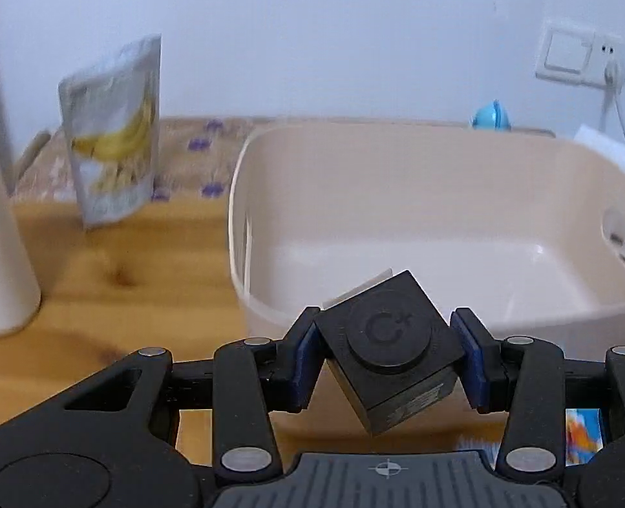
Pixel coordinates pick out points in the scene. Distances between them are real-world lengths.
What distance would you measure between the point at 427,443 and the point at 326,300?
0.459 feet

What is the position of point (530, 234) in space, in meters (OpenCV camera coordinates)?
(0.206, -0.016, 0.425)

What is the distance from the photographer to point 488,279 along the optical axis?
399mm

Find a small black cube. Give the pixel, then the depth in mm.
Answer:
[392,351], 117 mm

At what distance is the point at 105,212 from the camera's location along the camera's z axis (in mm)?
432

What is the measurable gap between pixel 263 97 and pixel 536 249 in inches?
15.74

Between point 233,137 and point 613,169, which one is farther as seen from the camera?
point 233,137

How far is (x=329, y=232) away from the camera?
16.26 inches

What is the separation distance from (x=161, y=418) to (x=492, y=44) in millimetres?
658

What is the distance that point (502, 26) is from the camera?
0.573m

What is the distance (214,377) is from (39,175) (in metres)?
0.519

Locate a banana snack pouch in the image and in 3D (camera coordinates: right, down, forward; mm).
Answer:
(112, 148), at (-184, -90, 404)

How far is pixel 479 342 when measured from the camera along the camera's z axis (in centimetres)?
11.3

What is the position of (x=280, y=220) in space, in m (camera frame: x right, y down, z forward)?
(-0.027, -0.028, 0.397)

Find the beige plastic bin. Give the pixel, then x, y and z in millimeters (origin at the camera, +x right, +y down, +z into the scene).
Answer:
(455, 234), at (130, -17, 425)

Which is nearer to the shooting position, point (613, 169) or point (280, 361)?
point (280, 361)

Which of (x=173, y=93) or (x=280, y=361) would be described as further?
(x=173, y=93)

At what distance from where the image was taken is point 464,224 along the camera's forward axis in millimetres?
420

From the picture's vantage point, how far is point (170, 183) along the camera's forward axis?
19.55 inches

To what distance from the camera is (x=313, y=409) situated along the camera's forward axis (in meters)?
0.255
